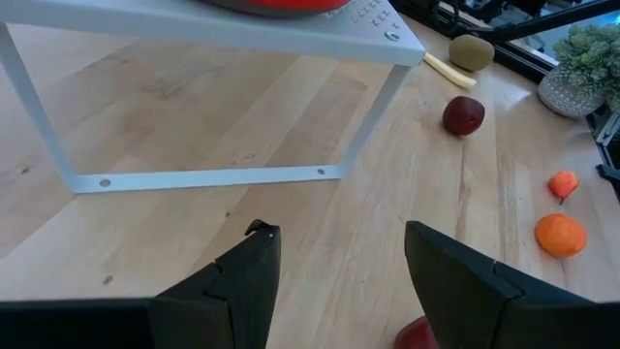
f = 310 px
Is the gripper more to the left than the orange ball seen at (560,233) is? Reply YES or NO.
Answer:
YES.
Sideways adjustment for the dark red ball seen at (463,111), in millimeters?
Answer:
169 millimeters right.
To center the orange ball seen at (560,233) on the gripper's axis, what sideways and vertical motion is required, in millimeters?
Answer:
235 millimeters right, then 101 millimeters down.
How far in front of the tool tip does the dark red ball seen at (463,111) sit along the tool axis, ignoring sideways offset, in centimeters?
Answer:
Roughly 28.1 centimeters.
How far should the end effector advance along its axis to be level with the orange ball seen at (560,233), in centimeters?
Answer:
Roughly 17.4 centimeters.
